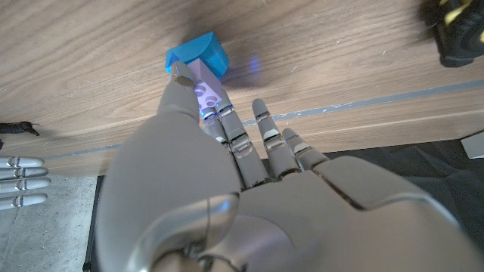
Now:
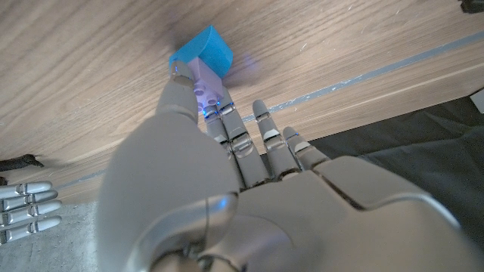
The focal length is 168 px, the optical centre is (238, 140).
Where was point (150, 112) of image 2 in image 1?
[147, 103]
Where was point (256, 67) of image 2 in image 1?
[249, 79]
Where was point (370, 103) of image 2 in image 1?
[361, 130]
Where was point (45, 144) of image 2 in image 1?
[44, 115]
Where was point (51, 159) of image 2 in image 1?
[47, 130]
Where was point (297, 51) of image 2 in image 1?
[288, 71]
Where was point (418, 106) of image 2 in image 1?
[409, 141]
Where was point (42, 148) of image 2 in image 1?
[40, 118]
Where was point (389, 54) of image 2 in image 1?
[378, 88]
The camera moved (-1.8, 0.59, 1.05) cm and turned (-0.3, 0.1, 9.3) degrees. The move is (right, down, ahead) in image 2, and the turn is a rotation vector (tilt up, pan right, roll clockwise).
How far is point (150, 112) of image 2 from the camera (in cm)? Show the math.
Same point in image 1: (147, 103)
Lens distortion: small
With the camera's turn undone = (147, 103) rotated by (0.3, -0.1, -9.3) degrees = (142, 117)
Shift in x = 142 - 150 = -8 px, too small to triangulate
Estimated depth ≈ 22.0 cm
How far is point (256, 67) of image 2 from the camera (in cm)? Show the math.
Same point in image 1: (249, 79)
Lens distortion: small, but non-square pixels can throw off triangulation
Estimated depth ≈ 18.2 cm
